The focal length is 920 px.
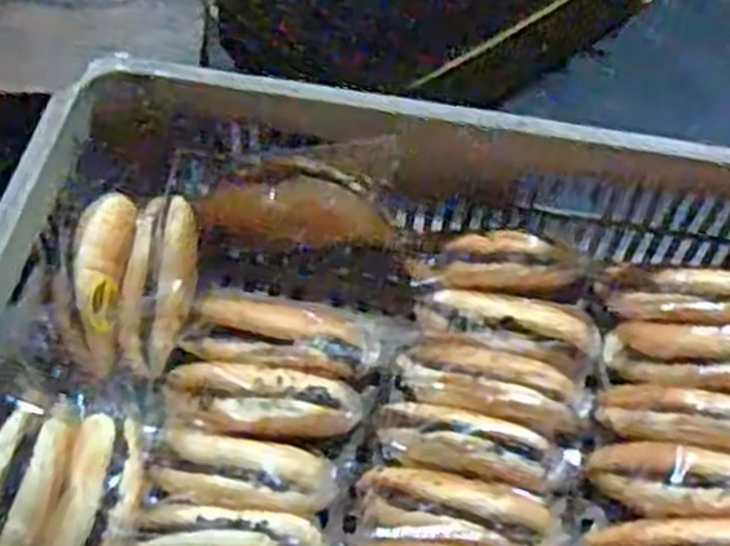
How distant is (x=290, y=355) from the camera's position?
65.4 centimetres

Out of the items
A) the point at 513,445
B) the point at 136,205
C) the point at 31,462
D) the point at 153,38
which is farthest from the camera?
the point at 153,38

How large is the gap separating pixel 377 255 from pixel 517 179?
13.3cm

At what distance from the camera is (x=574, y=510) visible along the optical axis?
2.187ft

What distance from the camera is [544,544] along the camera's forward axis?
60.5cm

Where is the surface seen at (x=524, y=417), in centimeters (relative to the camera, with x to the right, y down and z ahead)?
(11.2, 10.2, 64.4)

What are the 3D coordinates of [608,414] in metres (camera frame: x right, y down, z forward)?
(0.181, 0.105, 0.681)

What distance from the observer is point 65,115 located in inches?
26.58

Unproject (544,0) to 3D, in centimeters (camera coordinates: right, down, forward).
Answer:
(23.0, -34.9, 118.8)

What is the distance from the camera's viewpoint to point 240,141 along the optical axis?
732mm

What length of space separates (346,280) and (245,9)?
53.9 centimetres

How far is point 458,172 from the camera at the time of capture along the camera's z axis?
0.766 m

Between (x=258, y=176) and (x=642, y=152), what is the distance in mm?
309

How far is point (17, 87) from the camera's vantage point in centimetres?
103.1

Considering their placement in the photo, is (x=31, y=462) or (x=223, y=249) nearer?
(x=31, y=462)

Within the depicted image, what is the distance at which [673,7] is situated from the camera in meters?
1.795

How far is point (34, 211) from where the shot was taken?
2.092 ft

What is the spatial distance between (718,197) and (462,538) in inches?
13.88

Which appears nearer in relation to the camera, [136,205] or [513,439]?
[513,439]

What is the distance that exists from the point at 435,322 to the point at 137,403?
0.229m

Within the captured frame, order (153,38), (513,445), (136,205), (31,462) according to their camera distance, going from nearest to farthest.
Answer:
(31,462)
(513,445)
(136,205)
(153,38)

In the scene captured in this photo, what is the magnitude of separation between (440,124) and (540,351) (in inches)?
8.13

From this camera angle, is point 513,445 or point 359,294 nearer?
point 513,445
